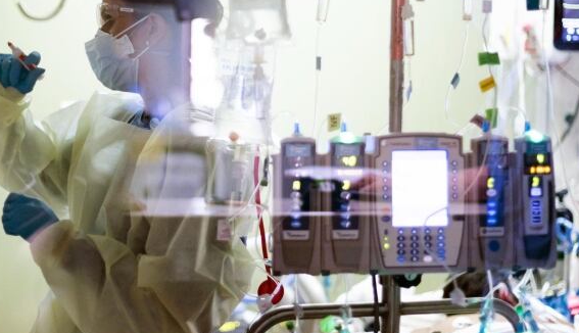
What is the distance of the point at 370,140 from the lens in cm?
202

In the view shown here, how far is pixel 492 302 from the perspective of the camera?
6.88ft

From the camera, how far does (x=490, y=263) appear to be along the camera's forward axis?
6.72 feet

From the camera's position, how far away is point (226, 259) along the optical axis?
2.09 m

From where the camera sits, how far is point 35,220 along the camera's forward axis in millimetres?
2040

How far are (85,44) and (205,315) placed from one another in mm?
671

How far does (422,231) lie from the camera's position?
2.01m

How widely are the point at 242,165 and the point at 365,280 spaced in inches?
16.0

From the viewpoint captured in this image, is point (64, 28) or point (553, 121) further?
point (553, 121)

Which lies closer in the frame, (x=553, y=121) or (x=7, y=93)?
(x=7, y=93)

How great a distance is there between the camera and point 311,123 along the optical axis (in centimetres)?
221

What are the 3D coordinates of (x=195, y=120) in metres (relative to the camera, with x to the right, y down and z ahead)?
(-0.21, -0.10, 2.08)

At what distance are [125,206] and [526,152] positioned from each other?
0.89 metres

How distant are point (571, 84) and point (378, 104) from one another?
0.76 metres

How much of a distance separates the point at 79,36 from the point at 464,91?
3.10ft

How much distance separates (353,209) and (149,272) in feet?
1.55

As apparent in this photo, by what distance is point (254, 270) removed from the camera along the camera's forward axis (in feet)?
6.91

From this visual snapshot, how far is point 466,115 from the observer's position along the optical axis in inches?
88.0

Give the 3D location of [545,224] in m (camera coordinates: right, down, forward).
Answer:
(0.56, 0.13, 2.04)

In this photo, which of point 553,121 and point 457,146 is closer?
point 457,146

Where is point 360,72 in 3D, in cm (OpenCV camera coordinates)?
(18, -24, 230)
